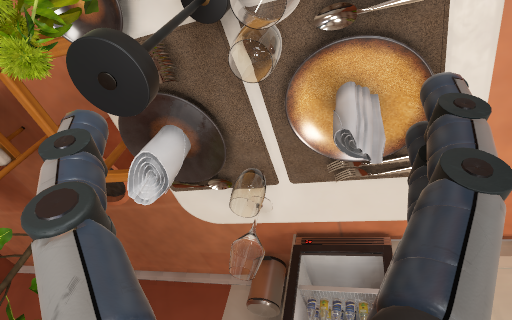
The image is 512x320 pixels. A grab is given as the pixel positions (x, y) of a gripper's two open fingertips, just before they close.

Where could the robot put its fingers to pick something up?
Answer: [[232, 186], [266, 199]]

